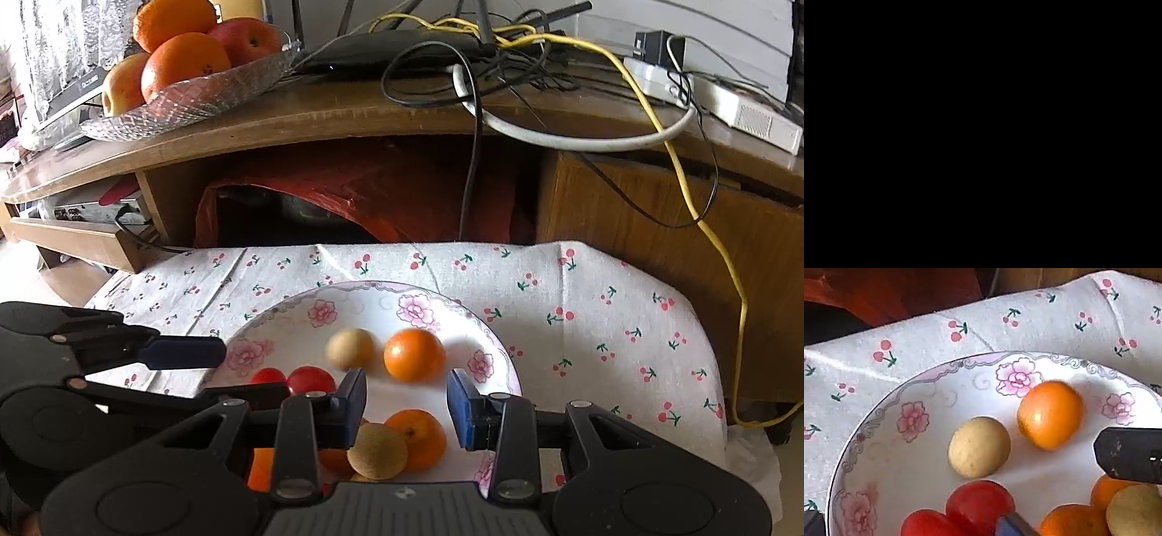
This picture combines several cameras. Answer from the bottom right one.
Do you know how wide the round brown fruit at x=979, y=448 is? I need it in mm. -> That'd be about 30 millimetres.
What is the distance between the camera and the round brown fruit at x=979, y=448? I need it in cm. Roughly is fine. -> 21 centimetres from the camera.
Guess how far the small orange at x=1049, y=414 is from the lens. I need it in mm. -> Its depth is about 214 millimetres.
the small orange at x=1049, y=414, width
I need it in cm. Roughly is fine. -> Somewhere near 3 centimetres.
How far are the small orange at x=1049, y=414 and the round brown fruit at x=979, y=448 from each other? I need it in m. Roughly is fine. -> They're about 0.04 metres apart.
